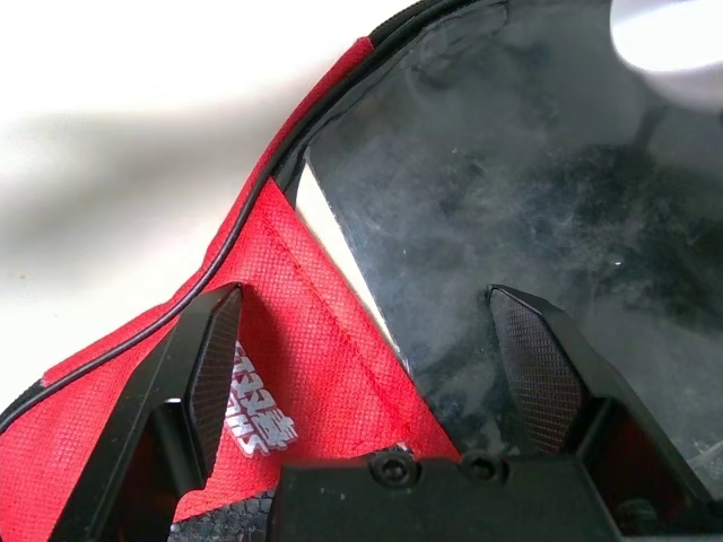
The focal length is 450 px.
<question>I want to know how far the spot at pixel x=235, y=468 is from the camera.</question>
<answer>139 mm</answer>
<question>depth check: the spot at pixel x=633, y=233 vs the spot at pixel x=220, y=162, which is farther</question>
<answer>The spot at pixel x=220, y=162</answer>
<question>Give me the depth of the spot at pixel x=163, y=363.</question>
<answer>89 mm</answer>
<question>What's the camera depth reading for the spot at pixel x=417, y=66?</question>
<answer>154 mm</answer>
